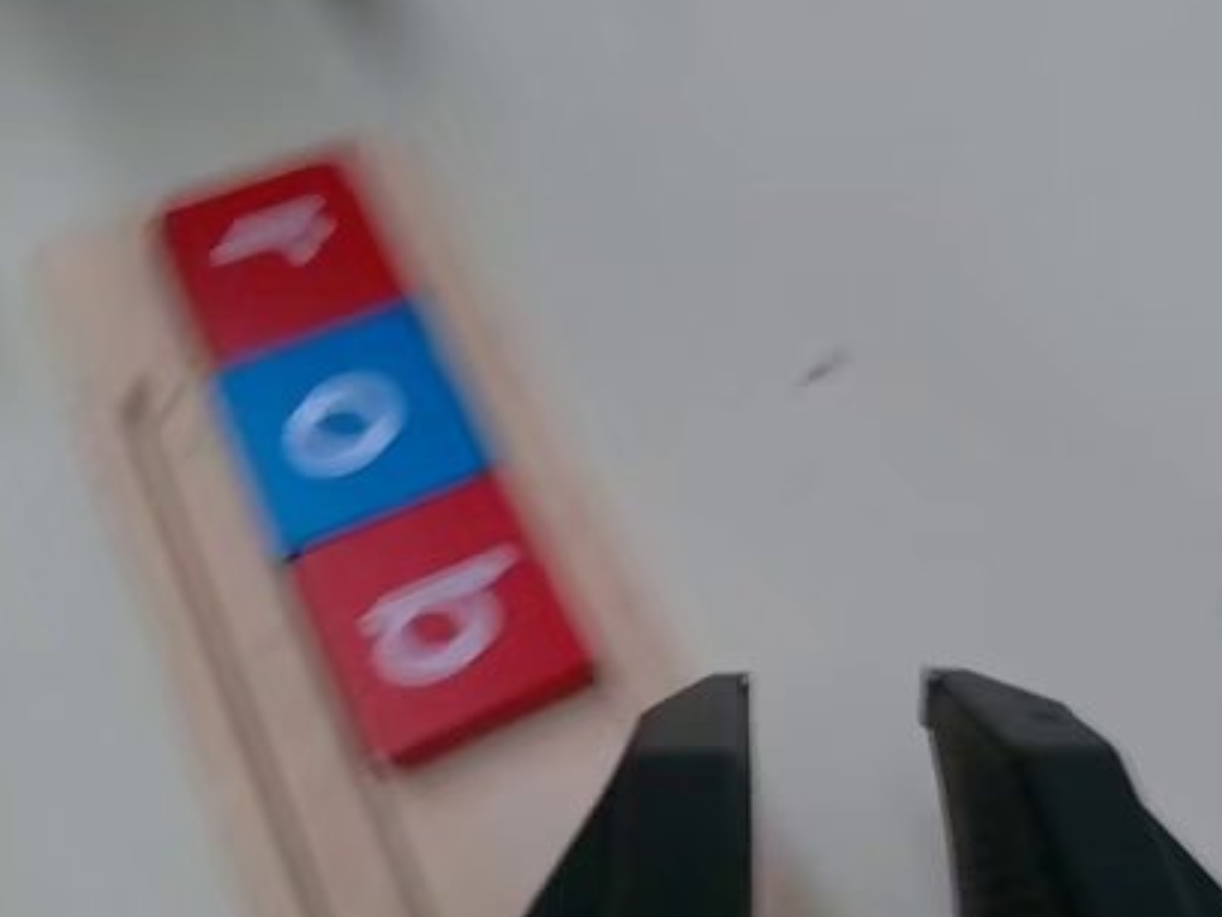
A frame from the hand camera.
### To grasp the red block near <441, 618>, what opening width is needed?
2.9 centimetres.

